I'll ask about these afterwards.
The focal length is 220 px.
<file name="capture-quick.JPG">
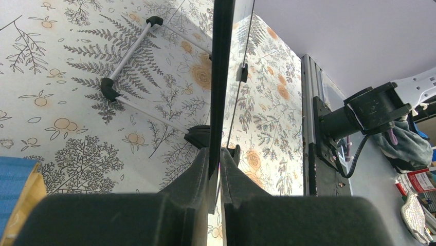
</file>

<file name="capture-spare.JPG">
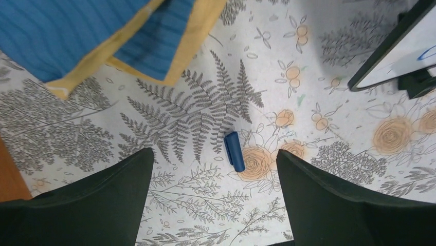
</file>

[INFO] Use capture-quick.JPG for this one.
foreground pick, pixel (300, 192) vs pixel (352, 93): pixel (300, 192)
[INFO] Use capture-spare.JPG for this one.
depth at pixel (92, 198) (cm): 7.5
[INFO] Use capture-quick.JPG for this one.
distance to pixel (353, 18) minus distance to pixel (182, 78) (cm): 30.7
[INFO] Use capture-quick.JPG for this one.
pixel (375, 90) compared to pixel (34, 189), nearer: pixel (34, 189)
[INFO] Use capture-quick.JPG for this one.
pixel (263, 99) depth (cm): 41.9
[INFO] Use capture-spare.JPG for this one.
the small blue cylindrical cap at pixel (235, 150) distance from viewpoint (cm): 21.4
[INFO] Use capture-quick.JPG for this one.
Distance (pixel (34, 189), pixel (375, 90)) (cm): 50.9
